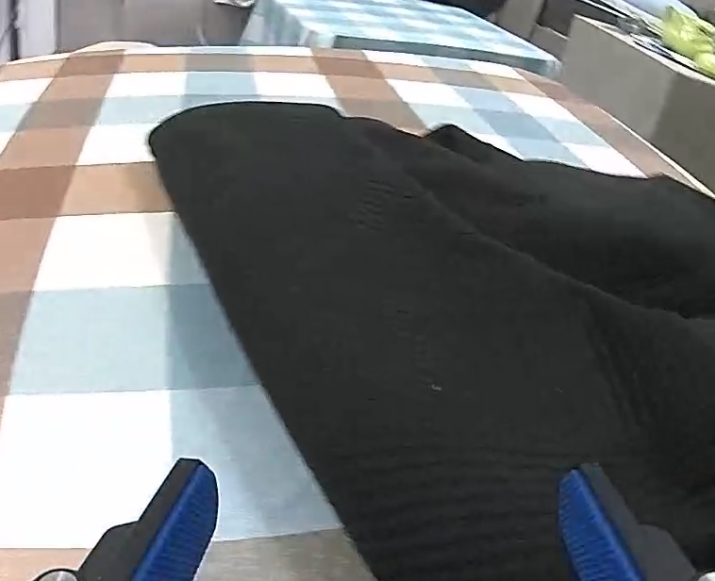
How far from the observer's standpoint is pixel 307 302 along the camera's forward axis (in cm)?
25.1

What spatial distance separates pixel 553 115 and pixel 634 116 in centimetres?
51.0

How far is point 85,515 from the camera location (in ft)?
0.591

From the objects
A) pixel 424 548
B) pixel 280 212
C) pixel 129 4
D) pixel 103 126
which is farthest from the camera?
pixel 129 4

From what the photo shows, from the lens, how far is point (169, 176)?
0.339 meters

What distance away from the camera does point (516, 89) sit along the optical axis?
0.706 meters

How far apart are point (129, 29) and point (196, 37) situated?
0.234 metres

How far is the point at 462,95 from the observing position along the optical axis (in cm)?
63.6

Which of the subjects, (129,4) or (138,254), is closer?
(138,254)

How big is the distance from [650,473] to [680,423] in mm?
26

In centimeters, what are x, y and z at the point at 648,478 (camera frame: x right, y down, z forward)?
(11.3, 7.3, 19.8)

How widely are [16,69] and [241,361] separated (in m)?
0.522

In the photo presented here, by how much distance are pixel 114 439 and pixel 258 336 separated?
74mm

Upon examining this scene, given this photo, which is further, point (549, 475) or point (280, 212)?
point (280, 212)

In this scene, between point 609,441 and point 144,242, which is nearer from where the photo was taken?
point 609,441

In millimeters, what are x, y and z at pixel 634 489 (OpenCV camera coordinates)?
(105, 75, 193)

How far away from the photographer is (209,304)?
0.927 feet

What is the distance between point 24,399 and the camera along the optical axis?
21.5cm

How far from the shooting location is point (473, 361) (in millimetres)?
234

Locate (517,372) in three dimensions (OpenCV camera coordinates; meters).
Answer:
(0.066, 0.033, 0.233)

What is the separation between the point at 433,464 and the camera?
188 millimetres

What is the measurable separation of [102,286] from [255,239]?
84 mm

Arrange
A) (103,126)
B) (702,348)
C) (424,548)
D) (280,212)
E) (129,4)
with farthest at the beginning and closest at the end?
1. (129,4)
2. (103,126)
3. (280,212)
4. (702,348)
5. (424,548)
